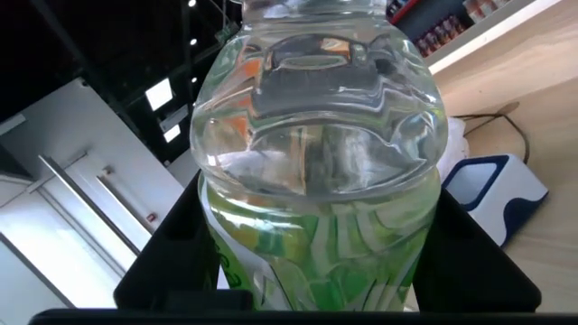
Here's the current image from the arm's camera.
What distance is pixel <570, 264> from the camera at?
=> 274 mm
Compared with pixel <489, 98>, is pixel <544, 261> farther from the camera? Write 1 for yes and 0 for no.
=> 0
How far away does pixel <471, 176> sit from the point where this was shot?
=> 390 mm
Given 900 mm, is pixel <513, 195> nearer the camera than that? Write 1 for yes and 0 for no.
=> 1
